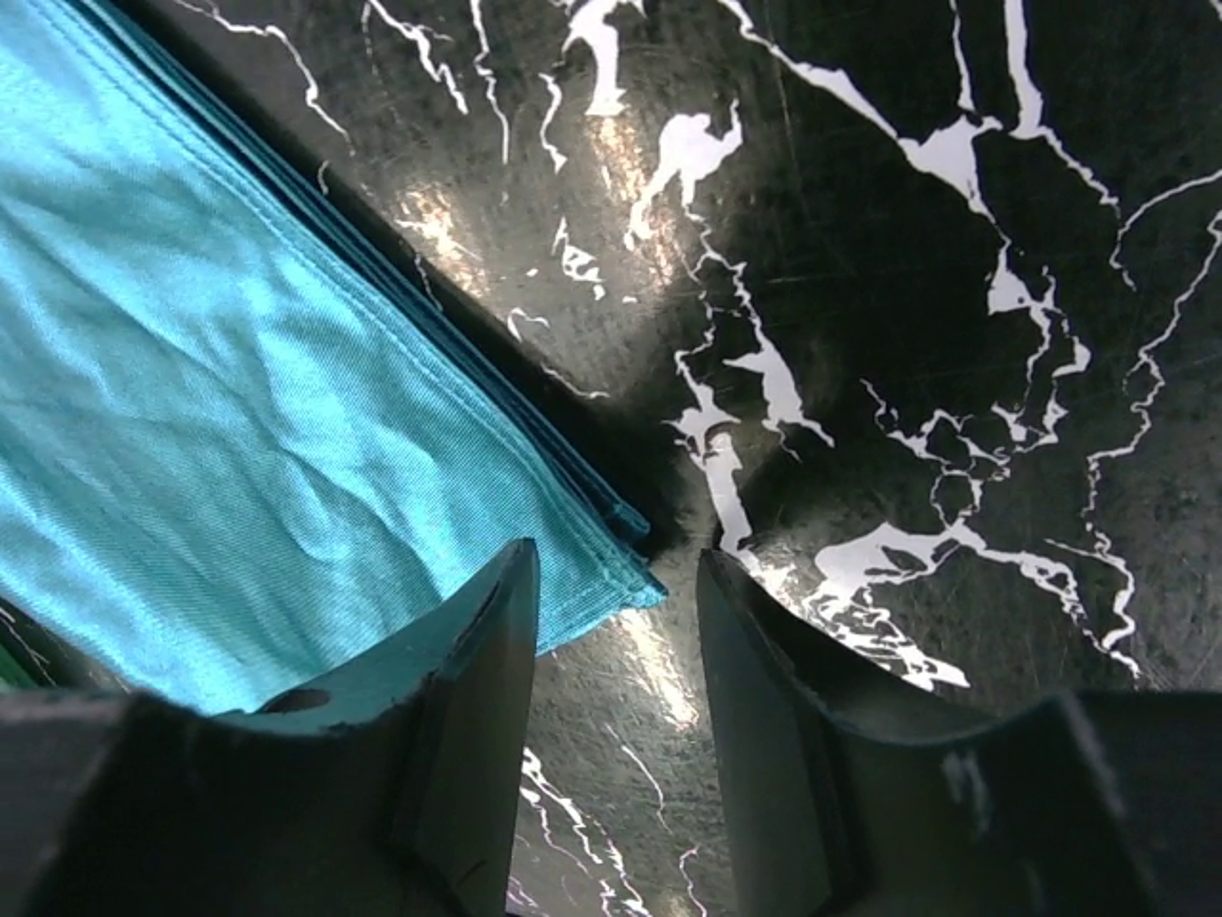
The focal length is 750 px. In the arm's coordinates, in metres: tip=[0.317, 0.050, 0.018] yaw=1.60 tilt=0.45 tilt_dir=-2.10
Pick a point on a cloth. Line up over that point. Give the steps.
Cloth: pixel (260, 453)
Going straight down, the gripper lands at: (617, 550)
Error right in the image: about -0.096 m
Error up in the image: about -0.002 m
Image right, in the arm's axes = (cos(yaw), sin(yaw)) = (cos(1.60), sin(1.60)) = (-0.029, 1.000)
Image up, in the arm's axes = (-sin(yaw), cos(yaw)) = (-1.000, -0.029)
Move = error right * image right + error up * image up = -0.096 * (-0.029, 1.000) + (-0.002) * (-1.000, -0.029) = (0.005, -0.096) m
Goal = tip + move = (0.317, 0.050) + (0.005, -0.096) = (0.322, -0.046) m
Distance to move = sqrt(0.005^2 + (-0.096)^2) = 0.096 m
Already lined up (within 0.02 m)? 0.096 >= 0.02, so no
